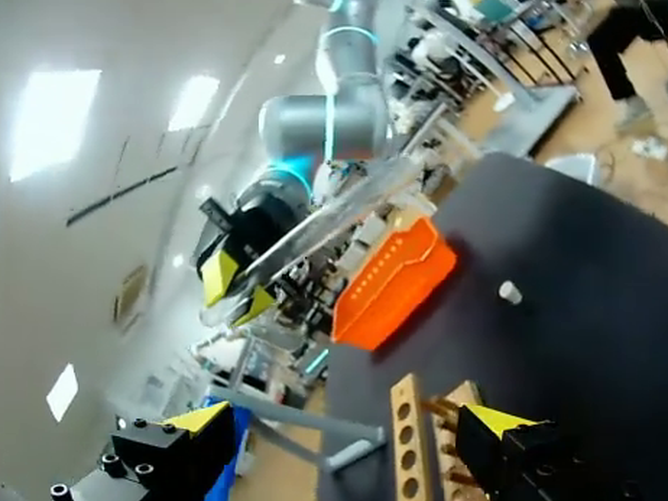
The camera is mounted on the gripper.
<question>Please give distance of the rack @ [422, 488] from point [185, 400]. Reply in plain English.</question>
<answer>16.5 feet or so.</answer>
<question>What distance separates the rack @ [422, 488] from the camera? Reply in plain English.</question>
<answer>I'd estimate 0.6 feet.</answer>
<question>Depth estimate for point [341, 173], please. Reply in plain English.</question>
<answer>Roughly 13.5 feet.</answer>
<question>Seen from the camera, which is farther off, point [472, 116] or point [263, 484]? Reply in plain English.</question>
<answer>The more distant is point [472, 116].</answer>
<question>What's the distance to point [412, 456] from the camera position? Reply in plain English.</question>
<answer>0.8 feet from the camera.</answer>
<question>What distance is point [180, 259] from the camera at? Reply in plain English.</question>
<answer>About 17.2 feet from the camera.</answer>
